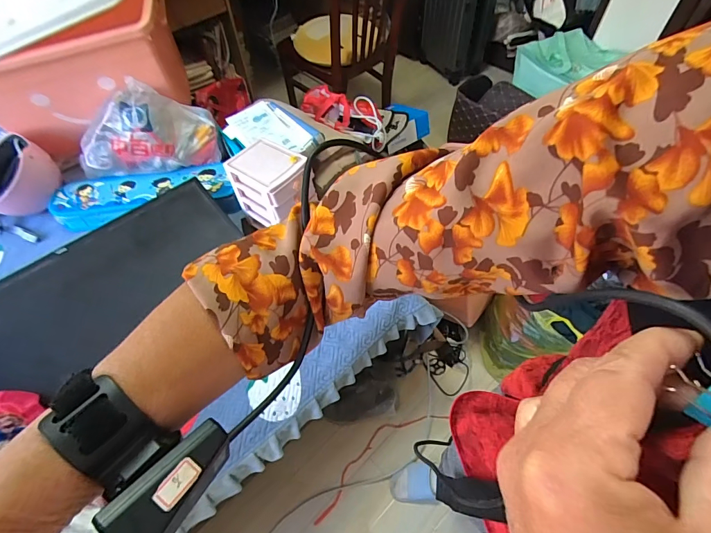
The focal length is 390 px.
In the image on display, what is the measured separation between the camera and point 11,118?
3.719 feet

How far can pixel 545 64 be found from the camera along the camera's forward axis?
1.962m

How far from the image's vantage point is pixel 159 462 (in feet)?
0.680

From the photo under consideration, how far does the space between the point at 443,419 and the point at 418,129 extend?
1103 millimetres

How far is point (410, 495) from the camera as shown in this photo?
114.8cm

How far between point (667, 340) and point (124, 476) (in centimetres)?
25.2

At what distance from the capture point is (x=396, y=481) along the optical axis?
118.7cm

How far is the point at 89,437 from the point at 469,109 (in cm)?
193.1

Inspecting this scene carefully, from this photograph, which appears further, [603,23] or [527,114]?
[603,23]

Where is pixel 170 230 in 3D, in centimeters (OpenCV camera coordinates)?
(-47.4, -9.1, 99.8)

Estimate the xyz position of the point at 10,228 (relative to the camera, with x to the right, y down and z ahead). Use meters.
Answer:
(-1.000, -0.109, 1.129)

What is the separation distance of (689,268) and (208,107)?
2.042 meters

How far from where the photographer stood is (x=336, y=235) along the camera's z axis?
240mm

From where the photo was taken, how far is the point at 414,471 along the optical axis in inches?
46.64

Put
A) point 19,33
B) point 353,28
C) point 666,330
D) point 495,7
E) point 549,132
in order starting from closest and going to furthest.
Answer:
point 666,330 → point 549,132 → point 19,33 → point 353,28 → point 495,7

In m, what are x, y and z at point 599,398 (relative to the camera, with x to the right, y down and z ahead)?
(0.079, 0.043, 0.127)

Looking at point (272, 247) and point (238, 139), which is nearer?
point (272, 247)

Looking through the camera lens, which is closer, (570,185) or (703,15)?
(570,185)

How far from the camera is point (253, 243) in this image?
25.6 centimetres

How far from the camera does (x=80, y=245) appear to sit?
0.967 meters

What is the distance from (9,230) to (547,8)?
258.9cm

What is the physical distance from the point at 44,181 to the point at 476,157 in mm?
1305

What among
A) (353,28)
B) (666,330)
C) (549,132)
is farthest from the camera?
(353,28)
